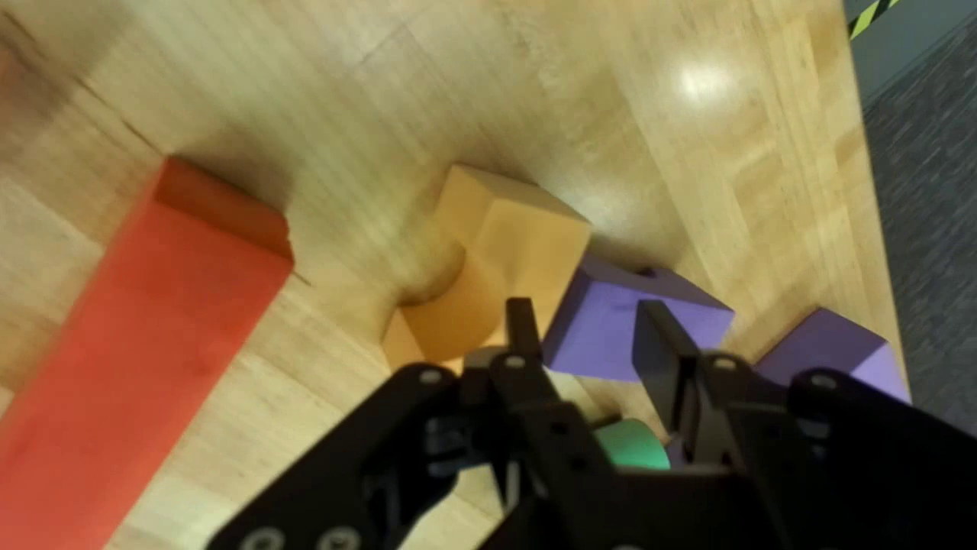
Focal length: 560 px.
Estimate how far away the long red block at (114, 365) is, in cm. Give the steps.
Real span: about 3.8 cm
Edge pixels: (61, 330), (192, 417)
Apparent span = sqrt((192 - 61)^2 + (417 - 330)^2) = 157 px
Depth = focal length * real span / apparent span = 560 * 3.8 / 157 = 13.6 cm
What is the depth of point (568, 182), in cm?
20.9
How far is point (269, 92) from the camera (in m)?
0.157
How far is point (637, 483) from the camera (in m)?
0.090
